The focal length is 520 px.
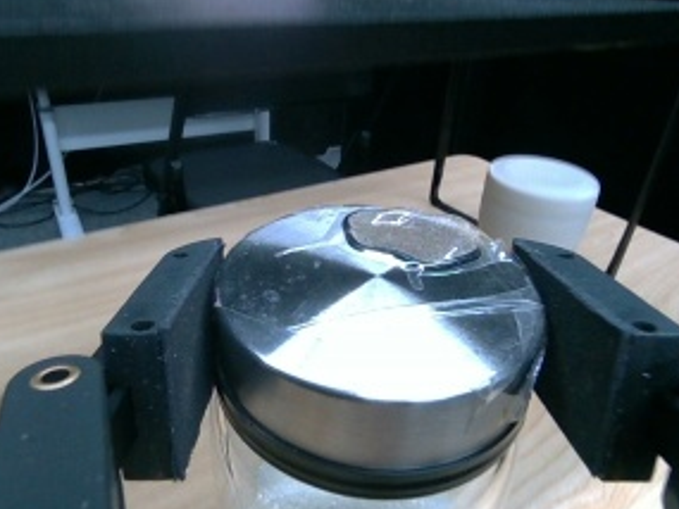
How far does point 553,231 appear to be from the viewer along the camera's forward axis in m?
0.19

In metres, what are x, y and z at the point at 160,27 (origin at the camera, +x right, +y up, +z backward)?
(-0.043, 0.054, -0.121)

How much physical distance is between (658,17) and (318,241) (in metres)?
0.24

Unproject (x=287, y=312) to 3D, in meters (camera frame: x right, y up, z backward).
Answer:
(-0.008, -0.009, -0.080)

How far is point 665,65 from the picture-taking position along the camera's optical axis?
101.1 cm

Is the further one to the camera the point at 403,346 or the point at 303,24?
the point at 303,24

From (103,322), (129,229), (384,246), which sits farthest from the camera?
(129,229)

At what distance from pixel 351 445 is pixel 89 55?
0.10 m

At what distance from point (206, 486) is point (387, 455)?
5.78 inches

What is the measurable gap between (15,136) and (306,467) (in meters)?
2.15

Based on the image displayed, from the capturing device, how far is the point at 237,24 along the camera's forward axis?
13.1cm

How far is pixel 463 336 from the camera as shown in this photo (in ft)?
0.25

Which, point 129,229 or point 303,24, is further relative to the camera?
point 129,229

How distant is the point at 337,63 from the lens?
0.500ft

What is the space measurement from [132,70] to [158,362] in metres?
0.08

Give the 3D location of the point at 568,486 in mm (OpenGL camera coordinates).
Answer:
(95, -97, -220)

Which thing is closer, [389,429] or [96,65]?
[389,429]

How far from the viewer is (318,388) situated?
0.225 feet

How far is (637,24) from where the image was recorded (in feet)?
0.78

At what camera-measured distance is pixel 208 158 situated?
37.08 inches

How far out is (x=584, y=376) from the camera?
78 mm

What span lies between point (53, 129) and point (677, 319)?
1748mm

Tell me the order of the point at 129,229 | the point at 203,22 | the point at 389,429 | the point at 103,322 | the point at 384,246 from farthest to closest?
the point at 129,229 → the point at 103,322 → the point at 203,22 → the point at 384,246 → the point at 389,429
